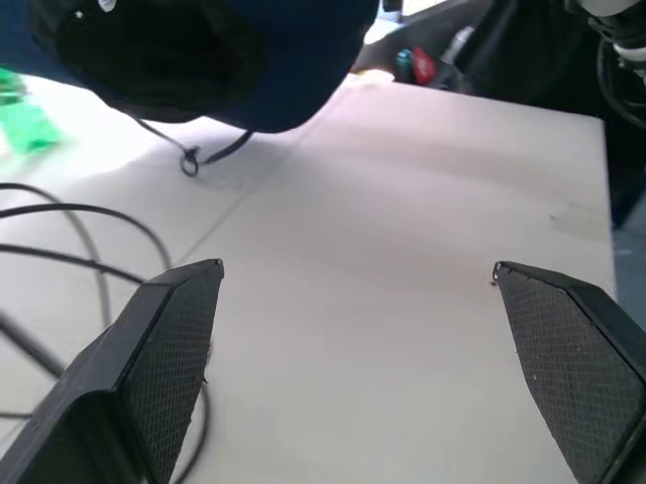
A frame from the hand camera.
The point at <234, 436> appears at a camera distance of 10.0 in.
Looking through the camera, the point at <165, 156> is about 20.1 in away.
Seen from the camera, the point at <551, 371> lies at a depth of 3.1 in.
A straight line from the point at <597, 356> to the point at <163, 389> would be 2.9 in long.
